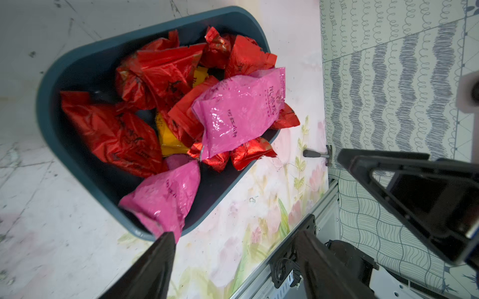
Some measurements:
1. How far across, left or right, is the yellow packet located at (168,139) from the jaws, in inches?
2.9 inches to the left
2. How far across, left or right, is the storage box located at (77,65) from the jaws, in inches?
4.2 inches to the left
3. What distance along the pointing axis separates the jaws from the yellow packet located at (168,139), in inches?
4.0 inches
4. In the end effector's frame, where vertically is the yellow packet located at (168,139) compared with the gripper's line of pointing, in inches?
0.5 inches up
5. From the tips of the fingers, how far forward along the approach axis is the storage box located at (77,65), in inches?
2.4 inches
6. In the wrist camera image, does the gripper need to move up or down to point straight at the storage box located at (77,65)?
up
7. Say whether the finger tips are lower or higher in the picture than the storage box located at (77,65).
lower
